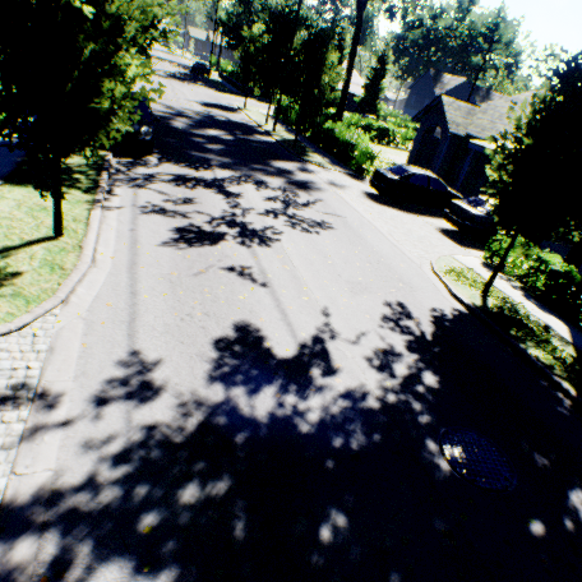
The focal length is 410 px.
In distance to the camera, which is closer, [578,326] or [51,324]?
[51,324]

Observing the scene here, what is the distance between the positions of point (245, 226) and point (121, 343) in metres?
6.25

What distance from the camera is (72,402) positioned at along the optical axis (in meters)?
4.98

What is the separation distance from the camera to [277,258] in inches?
404

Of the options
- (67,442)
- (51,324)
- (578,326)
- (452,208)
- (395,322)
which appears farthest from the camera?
(452,208)

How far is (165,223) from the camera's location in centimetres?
1048

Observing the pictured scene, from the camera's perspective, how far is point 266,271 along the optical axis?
31.1 ft

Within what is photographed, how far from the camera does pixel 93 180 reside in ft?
38.1

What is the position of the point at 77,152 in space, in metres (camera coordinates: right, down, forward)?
(-6.68, -4.33, 13.46)

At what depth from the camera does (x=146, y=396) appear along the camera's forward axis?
5335 millimetres

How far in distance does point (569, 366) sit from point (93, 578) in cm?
951

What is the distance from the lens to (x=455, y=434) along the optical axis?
605 centimetres

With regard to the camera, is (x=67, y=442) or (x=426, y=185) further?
(x=426, y=185)

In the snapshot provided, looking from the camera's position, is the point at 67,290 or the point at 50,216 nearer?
the point at 67,290

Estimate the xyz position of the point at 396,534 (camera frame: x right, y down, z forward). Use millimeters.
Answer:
(1185, 2715, 4379)

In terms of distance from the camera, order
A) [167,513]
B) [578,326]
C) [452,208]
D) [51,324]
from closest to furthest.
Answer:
1. [167,513]
2. [51,324]
3. [578,326]
4. [452,208]

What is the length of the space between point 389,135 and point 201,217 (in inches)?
1407

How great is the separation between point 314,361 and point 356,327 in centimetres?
172

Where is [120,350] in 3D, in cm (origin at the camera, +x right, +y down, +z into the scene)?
(-243, 87, 599)

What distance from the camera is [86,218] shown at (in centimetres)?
936

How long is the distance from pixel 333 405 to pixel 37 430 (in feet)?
12.2

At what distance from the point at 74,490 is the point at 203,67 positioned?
207 feet

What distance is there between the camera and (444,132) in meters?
29.7
